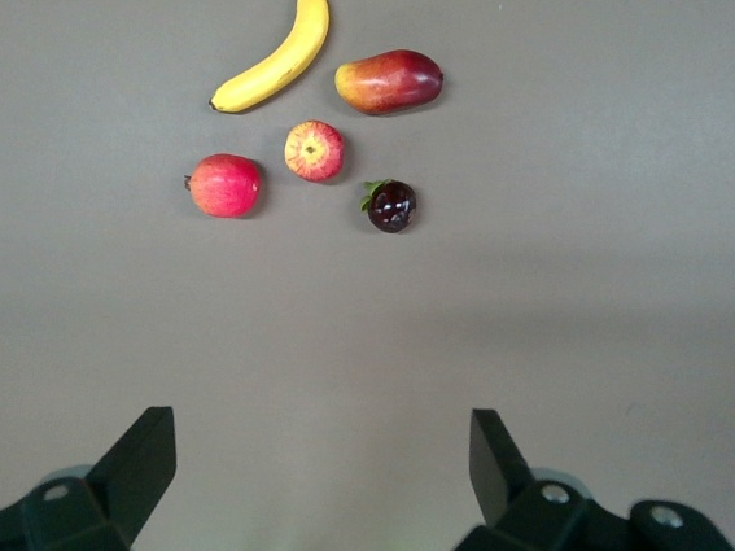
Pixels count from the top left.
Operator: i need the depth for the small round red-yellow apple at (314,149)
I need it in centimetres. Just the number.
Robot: 56.4
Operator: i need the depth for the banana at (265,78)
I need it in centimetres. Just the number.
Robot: 58.1
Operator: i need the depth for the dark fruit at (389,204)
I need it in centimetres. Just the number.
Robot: 57.6
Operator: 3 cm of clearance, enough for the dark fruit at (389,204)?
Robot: No
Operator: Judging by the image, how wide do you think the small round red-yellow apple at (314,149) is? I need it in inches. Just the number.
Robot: 2.5
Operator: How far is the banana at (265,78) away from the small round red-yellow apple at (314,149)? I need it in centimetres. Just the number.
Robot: 10.6
